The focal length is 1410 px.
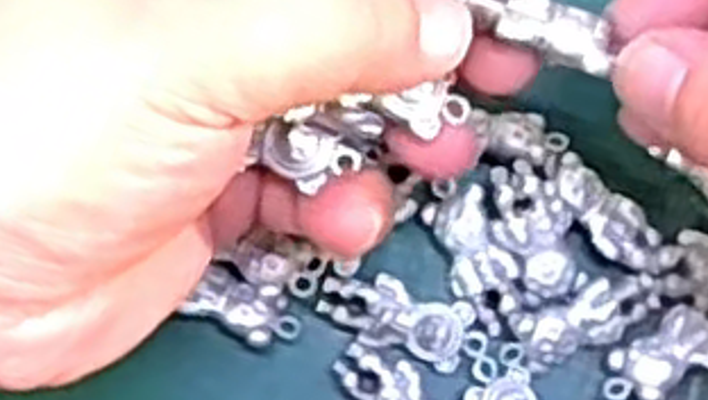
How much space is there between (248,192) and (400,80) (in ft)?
0.14

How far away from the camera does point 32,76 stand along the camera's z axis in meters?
0.20

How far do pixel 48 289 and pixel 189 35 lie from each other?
4.5 centimetres

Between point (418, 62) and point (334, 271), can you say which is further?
point (334, 271)

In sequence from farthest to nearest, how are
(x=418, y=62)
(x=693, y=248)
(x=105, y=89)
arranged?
(x=693, y=248)
(x=418, y=62)
(x=105, y=89)

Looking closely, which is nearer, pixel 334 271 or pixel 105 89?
pixel 105 89

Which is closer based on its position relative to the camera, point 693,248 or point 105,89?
point 105,89

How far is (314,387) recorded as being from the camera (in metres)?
0.28

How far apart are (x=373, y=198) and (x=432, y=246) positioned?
59 mm

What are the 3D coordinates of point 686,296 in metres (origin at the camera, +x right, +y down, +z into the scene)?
(0.066, 0.019, 0.280)

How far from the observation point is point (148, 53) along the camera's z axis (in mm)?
198

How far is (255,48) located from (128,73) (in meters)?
0.02

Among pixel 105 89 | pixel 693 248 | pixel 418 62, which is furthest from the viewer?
pixel 693 248

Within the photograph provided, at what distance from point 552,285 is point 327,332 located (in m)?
0.05

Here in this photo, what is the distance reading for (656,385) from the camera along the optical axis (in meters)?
0.28

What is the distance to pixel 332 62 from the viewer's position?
8.33 inches

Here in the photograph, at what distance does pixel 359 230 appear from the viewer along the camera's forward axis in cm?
23.2

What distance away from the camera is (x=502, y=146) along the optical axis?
283 millimetres

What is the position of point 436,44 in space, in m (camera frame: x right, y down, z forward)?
(0.013, -0.025, 0.226)

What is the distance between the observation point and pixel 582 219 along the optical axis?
28.3 cm

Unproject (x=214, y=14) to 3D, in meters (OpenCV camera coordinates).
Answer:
(-0.020, -0.027, 0.202)

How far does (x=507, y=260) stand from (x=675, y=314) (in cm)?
3.5

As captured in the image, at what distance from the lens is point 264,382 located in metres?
0.28
